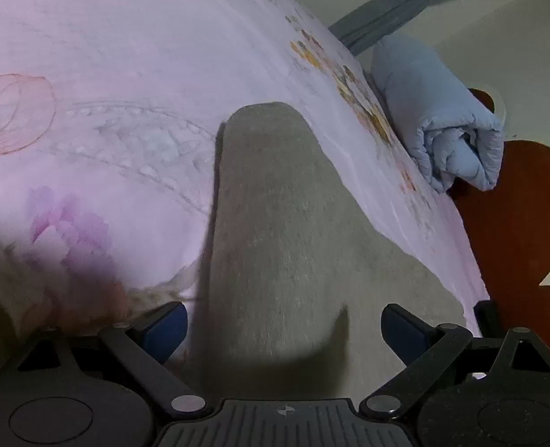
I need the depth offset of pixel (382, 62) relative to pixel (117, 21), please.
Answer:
Roughly 0.923 metres farther from the camera.
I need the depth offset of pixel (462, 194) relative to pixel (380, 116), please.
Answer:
Roughly 0.326 metres farther from the camera.
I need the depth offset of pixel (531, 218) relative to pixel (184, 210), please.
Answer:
Roughly 0.827 metres farther from the camera.
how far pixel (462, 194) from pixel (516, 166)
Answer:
The distance is about 0.272 metres.
